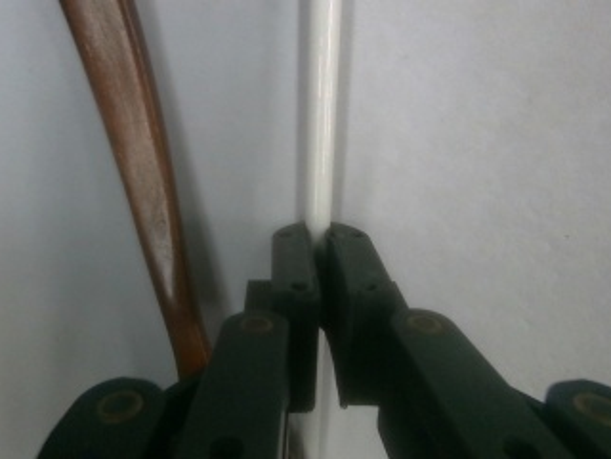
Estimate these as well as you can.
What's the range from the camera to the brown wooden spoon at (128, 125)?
3.7 inches, roughly.
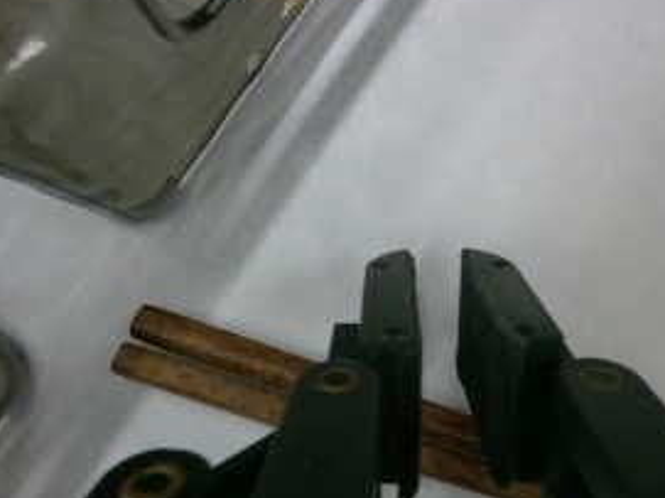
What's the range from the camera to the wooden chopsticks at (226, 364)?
4.8 inches, roughly.
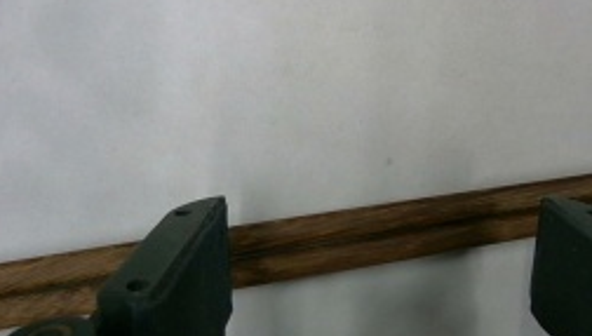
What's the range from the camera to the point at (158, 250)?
3.0 inches, roughly.
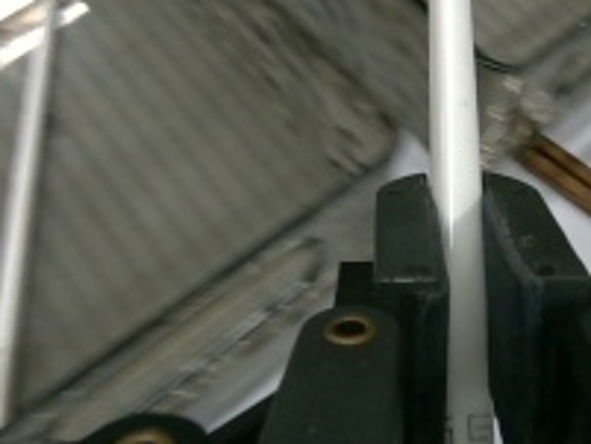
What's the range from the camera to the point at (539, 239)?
3.3 inches, roughly.
